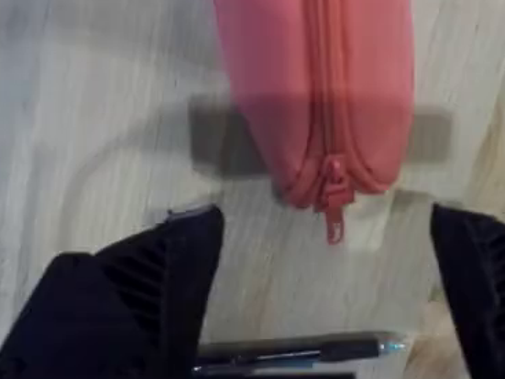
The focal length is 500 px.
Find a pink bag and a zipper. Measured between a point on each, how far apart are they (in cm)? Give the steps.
Pink bag: at (310, 2), depth ≈ 17.1 cm
Zipper: at (328, 77), depth ≈ 18.0 cm
Gap in the image plane ≈ 2.4 cm
Depth gap = 18.0 − 17.1 = 0.9 cm
Total distance = √(gap in the image plane² + depth gap²) = √(2.4² + 0.9²) = 2.6 cm
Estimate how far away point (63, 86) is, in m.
0.250
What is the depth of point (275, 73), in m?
0.181
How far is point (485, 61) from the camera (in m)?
0.267
